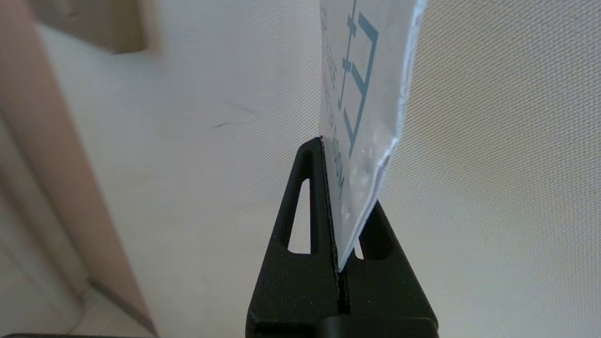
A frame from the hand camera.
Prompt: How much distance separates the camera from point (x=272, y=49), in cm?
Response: 16 centimetres

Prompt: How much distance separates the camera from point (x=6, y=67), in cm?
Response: 43 centimetres

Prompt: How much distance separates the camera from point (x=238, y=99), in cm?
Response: 19 centimetres

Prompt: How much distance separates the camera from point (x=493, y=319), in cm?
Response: 20 centimetres

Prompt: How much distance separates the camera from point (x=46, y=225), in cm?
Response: 72 centimetres

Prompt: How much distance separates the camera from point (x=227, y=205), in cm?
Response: 26 centimetres

